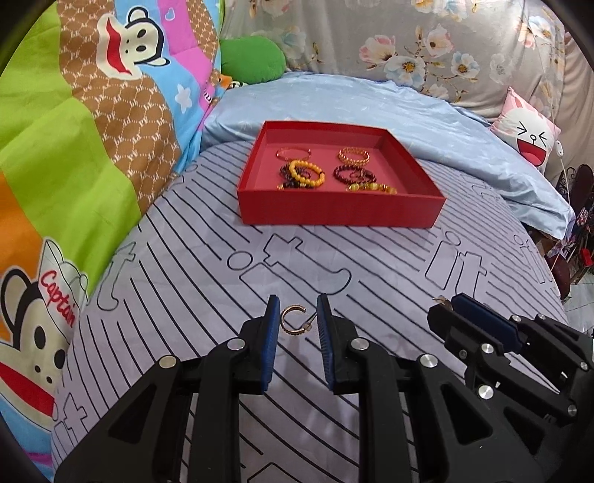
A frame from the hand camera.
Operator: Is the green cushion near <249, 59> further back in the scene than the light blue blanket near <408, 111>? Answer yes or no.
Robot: Yes
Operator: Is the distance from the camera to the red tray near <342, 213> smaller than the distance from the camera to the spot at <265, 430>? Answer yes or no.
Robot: No
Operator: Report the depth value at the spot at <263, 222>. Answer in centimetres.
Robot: Approximately 25.8 centimetres
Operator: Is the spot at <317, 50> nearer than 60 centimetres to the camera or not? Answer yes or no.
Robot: No
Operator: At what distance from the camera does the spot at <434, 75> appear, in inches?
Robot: Approximately 30.9 inches
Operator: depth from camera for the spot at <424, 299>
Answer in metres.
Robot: Approximately 0.196 metres
